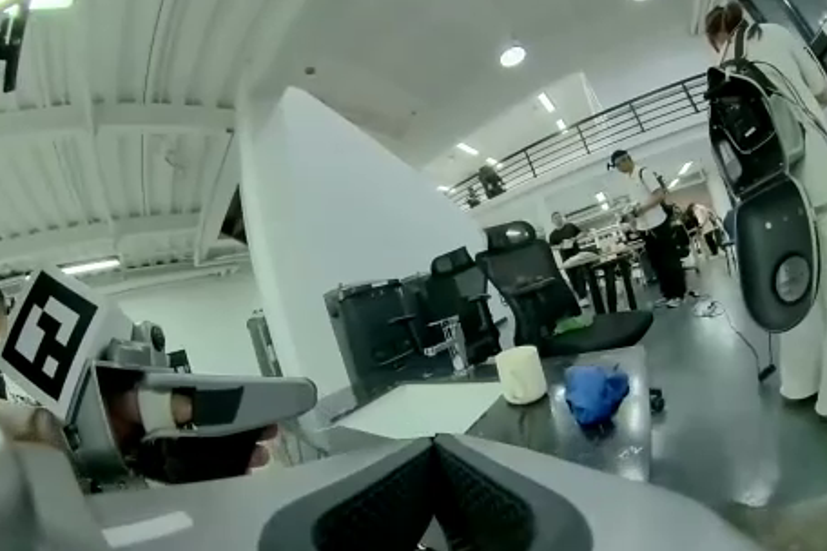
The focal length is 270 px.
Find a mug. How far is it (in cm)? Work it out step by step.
Pixel: (523, 374)
Opposite edges: (500, 380), (543, 371)
Size in pixels = sqrt((543 - 500)**2 + (380 - 371)**2) = 44 px
True size ~ 8.5 cm
Depth = focal length * true size / size in pixels = 270 * 8.5 / 44 = 52.2 cm
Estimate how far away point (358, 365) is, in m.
1.741
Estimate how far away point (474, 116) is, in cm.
572.8
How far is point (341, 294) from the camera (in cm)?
169.7
